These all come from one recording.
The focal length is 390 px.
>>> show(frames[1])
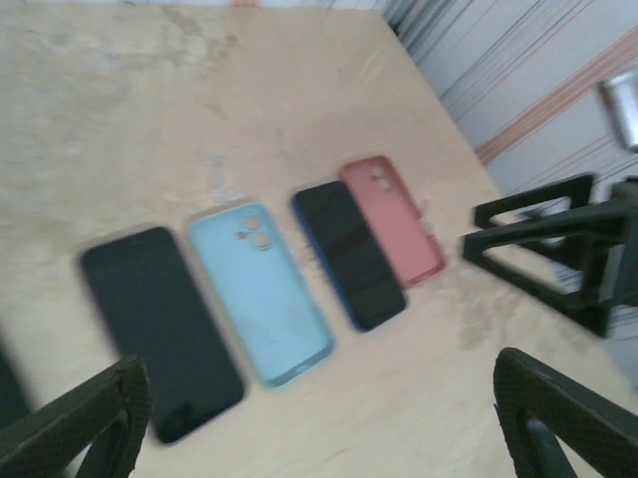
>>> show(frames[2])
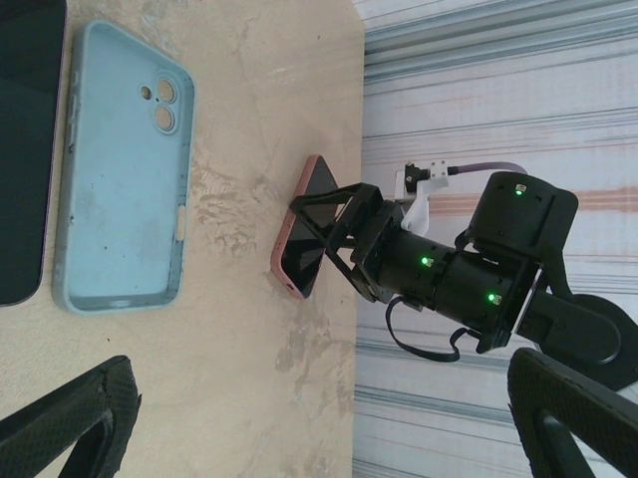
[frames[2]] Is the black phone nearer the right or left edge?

Left

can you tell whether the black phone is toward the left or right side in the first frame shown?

Left

